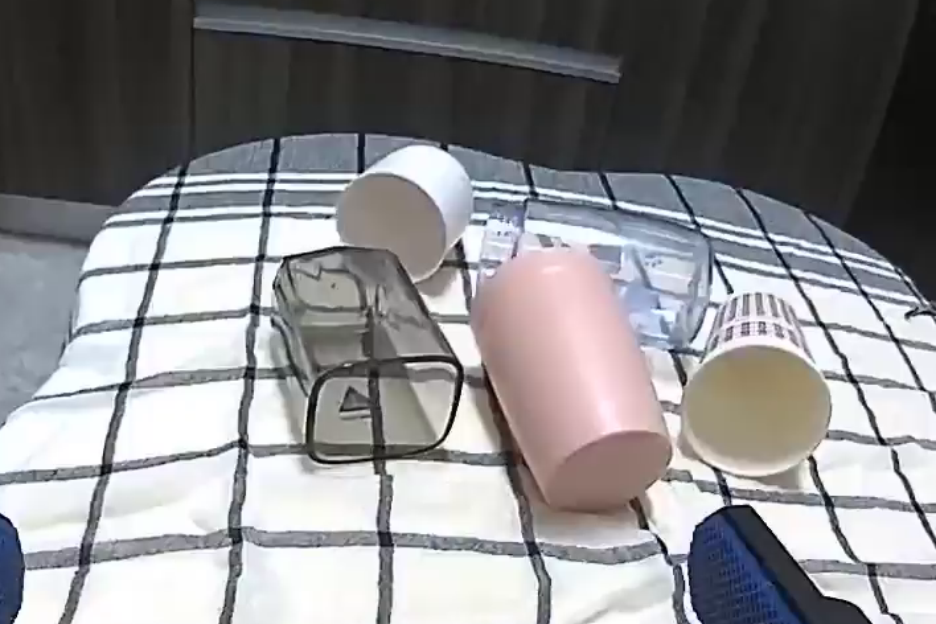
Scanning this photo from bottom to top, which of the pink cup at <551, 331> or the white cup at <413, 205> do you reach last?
the white cup

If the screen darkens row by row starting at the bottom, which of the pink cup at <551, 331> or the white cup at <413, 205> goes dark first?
the pink cup

